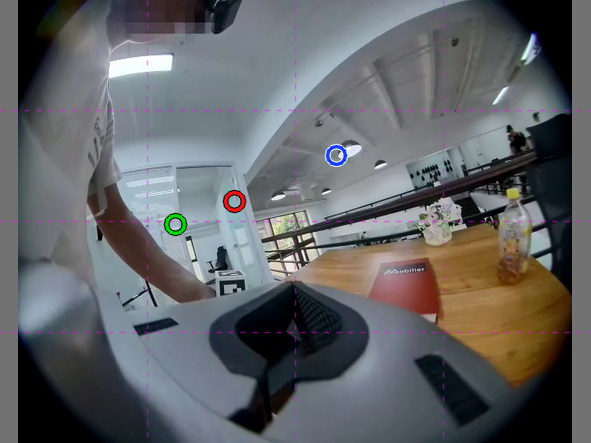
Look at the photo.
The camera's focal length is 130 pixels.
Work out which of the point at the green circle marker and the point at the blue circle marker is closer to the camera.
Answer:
point at the green circle marker
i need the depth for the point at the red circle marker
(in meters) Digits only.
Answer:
2.13
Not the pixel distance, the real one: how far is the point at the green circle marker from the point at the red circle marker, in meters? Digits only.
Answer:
1.01
